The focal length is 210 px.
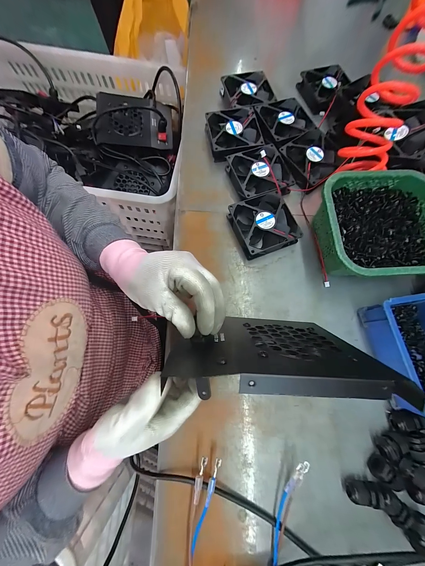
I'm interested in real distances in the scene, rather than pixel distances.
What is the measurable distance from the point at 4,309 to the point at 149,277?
4.56 inches

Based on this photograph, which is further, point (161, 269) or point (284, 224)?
point (284, 224)

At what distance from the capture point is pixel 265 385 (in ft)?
0.507

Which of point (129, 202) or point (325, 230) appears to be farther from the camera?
point (129, 202)

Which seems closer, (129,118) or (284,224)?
(284,224)

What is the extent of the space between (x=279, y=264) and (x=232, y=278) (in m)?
0.082

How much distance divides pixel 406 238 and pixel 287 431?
322 millimetres

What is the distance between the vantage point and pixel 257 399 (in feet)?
0.934

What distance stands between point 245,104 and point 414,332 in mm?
488

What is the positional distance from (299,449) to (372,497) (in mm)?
83

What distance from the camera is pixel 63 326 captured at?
212 millimetres

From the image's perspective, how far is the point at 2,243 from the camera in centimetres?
17.4

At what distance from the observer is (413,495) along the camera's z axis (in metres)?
0.252

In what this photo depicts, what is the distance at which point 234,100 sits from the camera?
16.05 inches

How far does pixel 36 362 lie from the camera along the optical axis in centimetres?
18.1

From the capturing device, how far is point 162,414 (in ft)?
0.672

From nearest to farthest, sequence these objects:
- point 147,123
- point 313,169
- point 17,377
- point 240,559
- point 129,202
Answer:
1. point 17,377
2. point 240,559
3. point 313,169
4. point 129,202
5. point 147,123

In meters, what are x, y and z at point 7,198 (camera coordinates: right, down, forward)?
(-0.180, -0.074, 0.185)

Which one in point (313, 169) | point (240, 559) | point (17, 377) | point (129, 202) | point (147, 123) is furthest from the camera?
point (147, 123)

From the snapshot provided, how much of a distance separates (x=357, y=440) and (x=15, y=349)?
1.312ft

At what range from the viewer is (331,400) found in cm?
28.8

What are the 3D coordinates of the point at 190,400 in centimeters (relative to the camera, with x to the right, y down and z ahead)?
(-2.1, 11.5, 20.6)

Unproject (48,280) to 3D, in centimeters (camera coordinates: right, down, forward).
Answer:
(-15.8, -0.2, 20.4)
